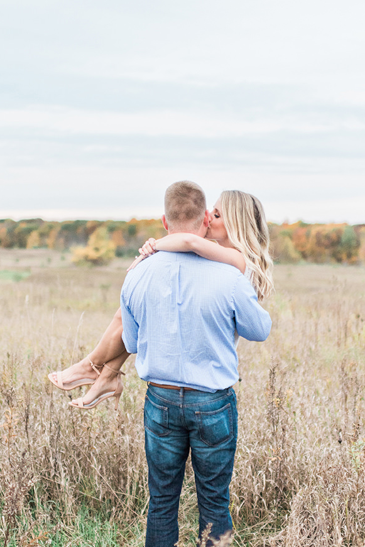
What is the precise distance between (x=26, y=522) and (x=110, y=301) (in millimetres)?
12071

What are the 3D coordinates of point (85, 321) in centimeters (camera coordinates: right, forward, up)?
(-199, 1111, -99)

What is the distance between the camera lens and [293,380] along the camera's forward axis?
5151 mm

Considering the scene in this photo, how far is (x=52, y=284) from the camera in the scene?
20855 millimetres

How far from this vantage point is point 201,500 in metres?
2.67

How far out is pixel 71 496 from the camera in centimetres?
349

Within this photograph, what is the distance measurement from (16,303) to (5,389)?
8.56m

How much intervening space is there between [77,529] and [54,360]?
2.53 metres

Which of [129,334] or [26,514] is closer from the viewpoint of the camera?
[129,334]

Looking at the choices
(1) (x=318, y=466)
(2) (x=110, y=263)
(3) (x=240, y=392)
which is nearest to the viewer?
(1) (x=318, y=466)

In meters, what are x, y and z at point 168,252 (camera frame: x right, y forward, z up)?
(-0.07, 2.59, 0.10)

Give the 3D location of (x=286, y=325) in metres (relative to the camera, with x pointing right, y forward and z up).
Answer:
(1.58, 8.06, -0.79)

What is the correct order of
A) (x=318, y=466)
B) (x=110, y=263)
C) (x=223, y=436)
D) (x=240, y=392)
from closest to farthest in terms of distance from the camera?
(x=223, y=436)
(x=318, y=466)
(x=240, y=392)
(x=110, y=263)

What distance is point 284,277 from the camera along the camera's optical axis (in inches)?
881

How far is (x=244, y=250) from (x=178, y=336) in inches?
22.1

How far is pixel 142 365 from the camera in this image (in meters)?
2.64

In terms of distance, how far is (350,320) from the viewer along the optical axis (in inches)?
311

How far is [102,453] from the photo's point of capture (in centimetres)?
377

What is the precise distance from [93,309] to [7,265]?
16868 mm

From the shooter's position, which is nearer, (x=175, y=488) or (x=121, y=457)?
(x=175, y=488)

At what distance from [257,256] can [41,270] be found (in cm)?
2764

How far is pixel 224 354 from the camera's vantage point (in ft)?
8.42
